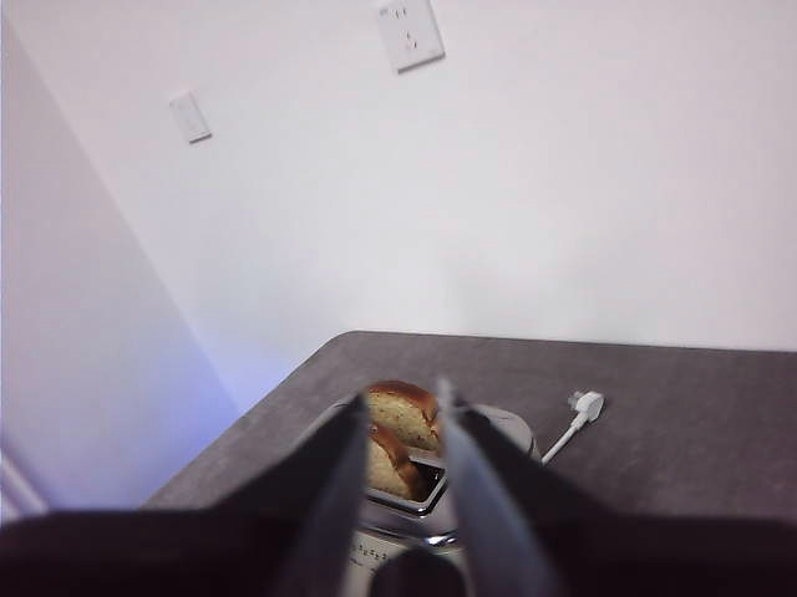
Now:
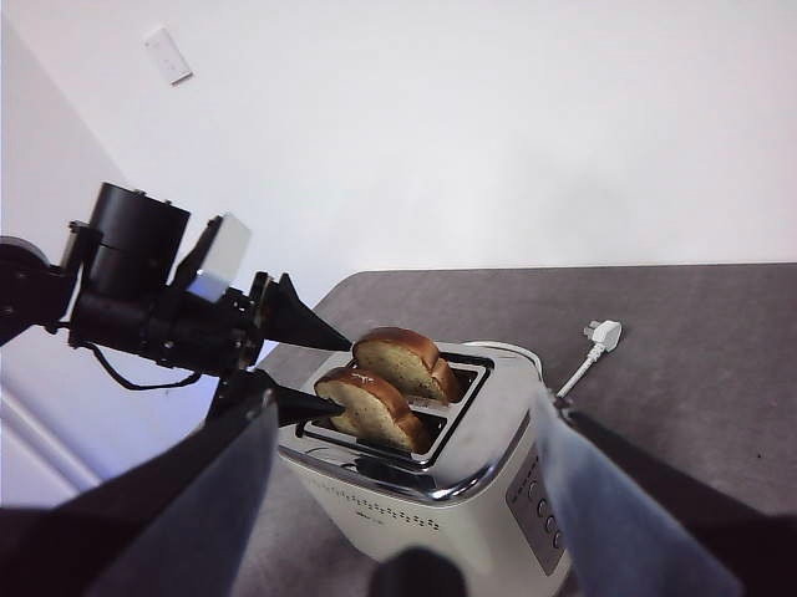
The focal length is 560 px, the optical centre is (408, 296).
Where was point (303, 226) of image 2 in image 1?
[300, 283]
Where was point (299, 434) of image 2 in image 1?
hidden
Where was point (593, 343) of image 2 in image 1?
[576, 413]
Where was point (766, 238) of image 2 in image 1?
[736, 325]
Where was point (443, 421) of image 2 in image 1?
[441, 472]
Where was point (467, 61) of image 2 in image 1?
[472, 147]
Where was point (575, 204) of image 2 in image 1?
[563, 282]
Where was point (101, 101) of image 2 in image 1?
[118, 151]
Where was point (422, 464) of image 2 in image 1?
[420, 511]
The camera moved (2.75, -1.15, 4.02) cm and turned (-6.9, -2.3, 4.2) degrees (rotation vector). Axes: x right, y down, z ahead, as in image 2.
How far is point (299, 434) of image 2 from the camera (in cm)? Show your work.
Same point in image 1: hidden, so can't triangulate
Depth ≈ 50.4 cm
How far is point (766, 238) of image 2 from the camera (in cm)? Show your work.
Same point in image 1: (736, 325)
Lens distortion: small
Without the rotation = (736, 325) rotated by (6.9, 2.3, -4.2) degrees = (767, 232)
Shift in y = 232 - 238 = -6 px, too small to triangulate
Depth ≈ 67.7 cm
